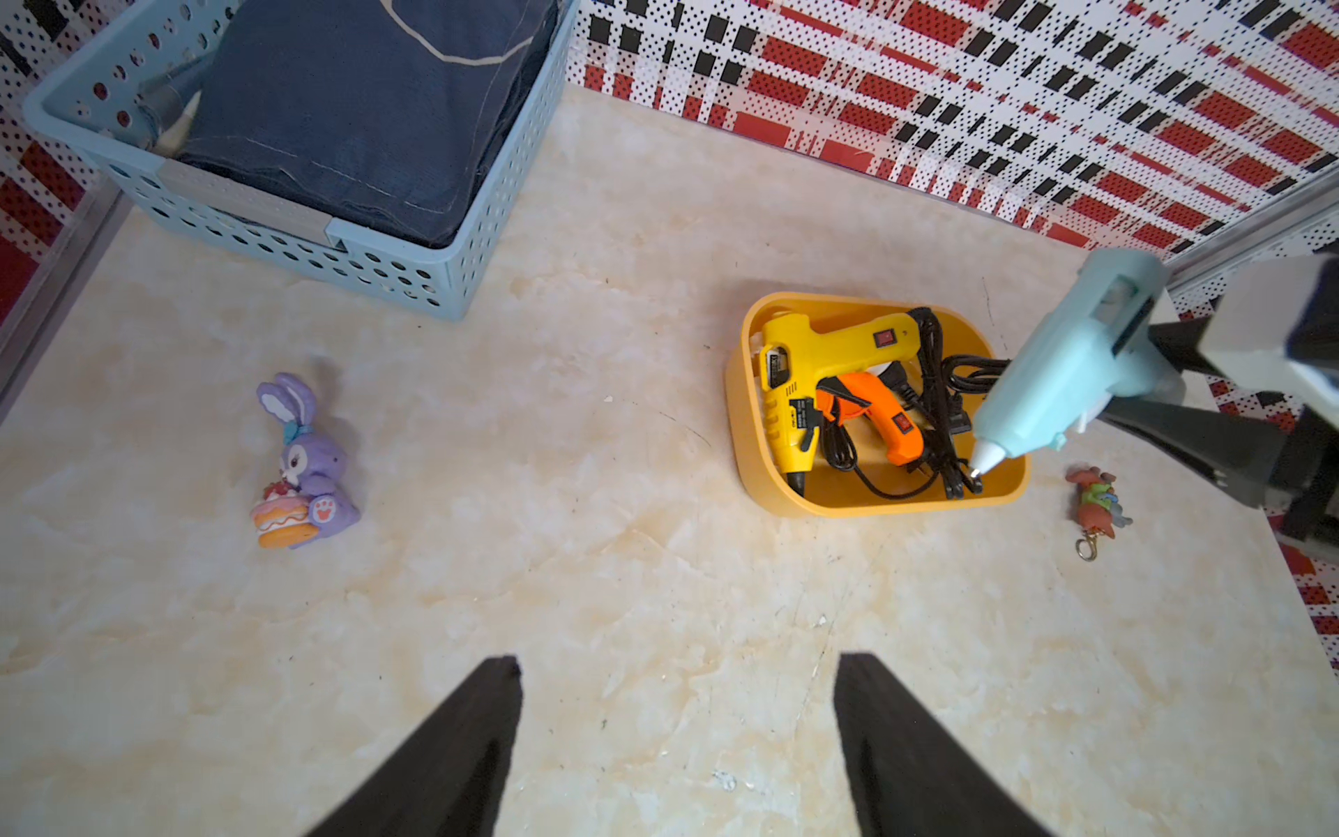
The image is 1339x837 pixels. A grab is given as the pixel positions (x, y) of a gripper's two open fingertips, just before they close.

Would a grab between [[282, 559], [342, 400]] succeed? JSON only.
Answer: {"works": true}

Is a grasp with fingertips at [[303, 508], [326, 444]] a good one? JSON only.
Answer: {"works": false, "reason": "too_narrow"}

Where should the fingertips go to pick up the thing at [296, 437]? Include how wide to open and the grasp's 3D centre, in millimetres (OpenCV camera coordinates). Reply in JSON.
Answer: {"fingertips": [[266, 474], [371, 451]], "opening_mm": 52, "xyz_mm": [-209, 27, 277]}

